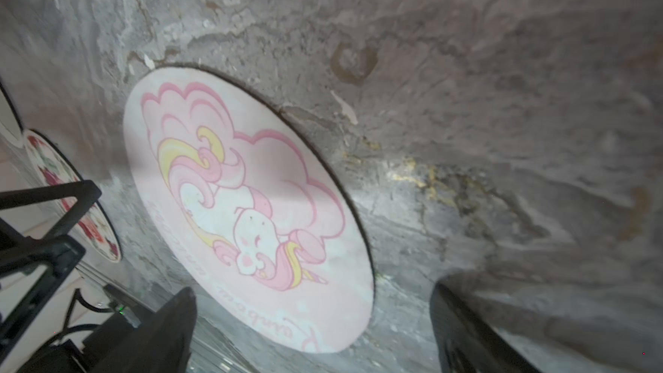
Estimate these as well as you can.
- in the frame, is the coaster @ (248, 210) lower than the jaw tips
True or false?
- false
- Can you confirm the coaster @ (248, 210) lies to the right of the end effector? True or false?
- false
